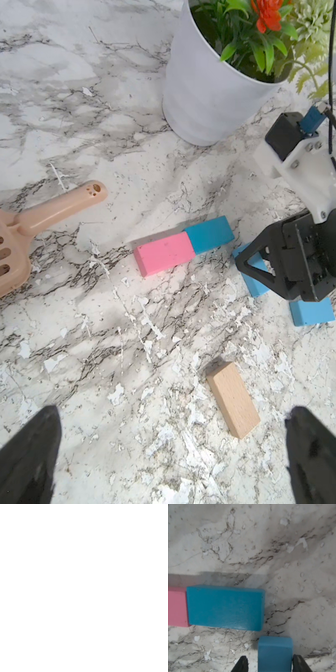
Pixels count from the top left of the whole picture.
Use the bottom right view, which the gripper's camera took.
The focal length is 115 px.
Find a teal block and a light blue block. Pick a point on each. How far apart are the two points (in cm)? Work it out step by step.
Teal block: pixel (225, 606), depth ≈ 8.8 cm
Light blue block: pixel (274, 664), depth ≈ 9.2 cm
Difference across the image ≈ 5.7 cm
Depth difference = 9.2 - 8.8 = 0.4 cm
Total distance = √(difference across the image² + depth difference²) = √(5.7² + 0.4²) = 5.7 cm
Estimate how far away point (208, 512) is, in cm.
9.0
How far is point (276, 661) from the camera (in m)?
0.091
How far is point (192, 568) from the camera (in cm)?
10.0
